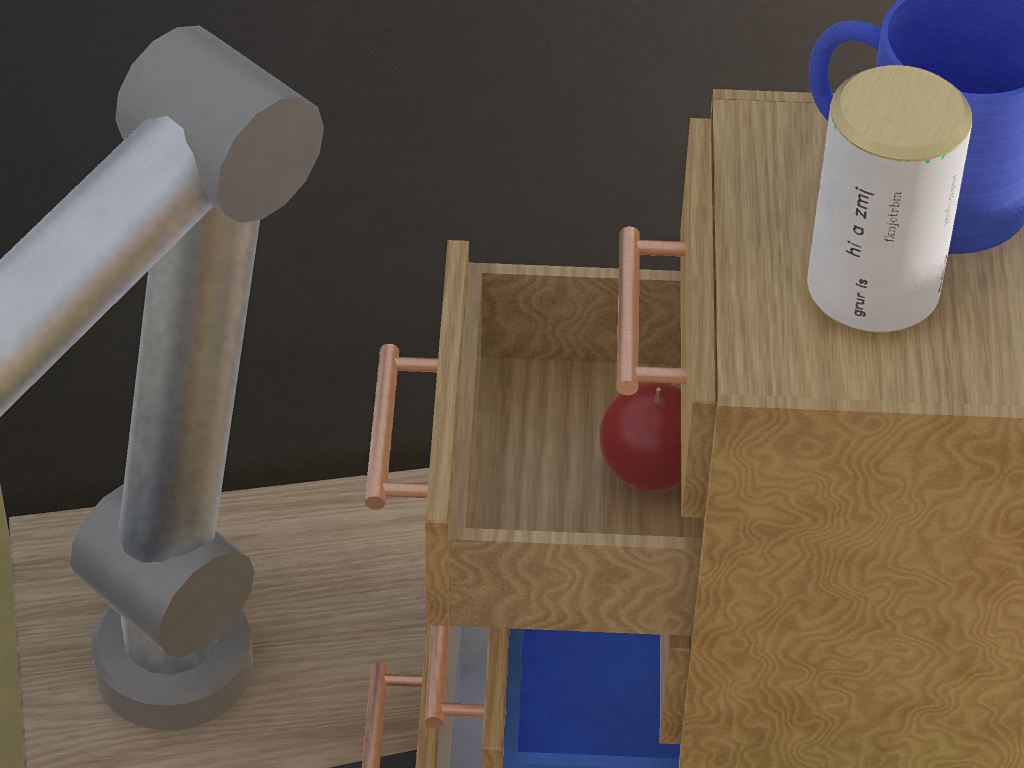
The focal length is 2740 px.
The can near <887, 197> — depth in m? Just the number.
1.27
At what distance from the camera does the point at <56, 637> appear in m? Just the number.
1.83
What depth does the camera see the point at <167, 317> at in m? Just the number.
1.59
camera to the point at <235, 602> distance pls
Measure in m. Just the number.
1.74
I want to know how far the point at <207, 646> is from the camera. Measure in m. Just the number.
1.77
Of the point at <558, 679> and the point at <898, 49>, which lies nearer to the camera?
point at <898, 49>
